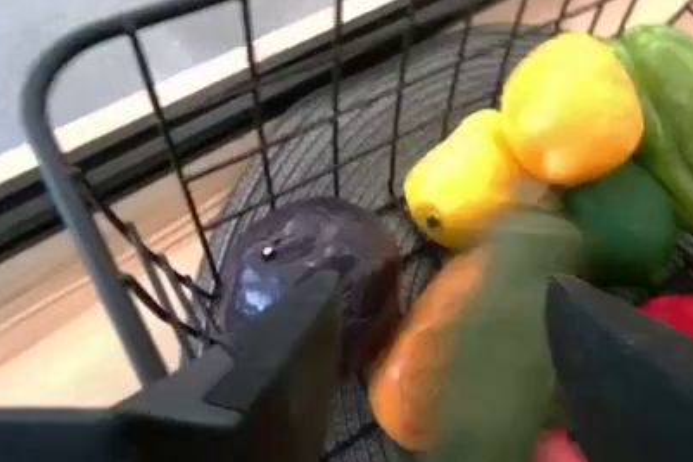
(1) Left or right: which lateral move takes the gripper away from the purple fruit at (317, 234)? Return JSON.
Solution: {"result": "right"}
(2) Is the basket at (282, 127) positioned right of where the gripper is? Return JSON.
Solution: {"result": false}
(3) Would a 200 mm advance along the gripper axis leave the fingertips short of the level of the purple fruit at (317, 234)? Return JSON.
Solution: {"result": false}
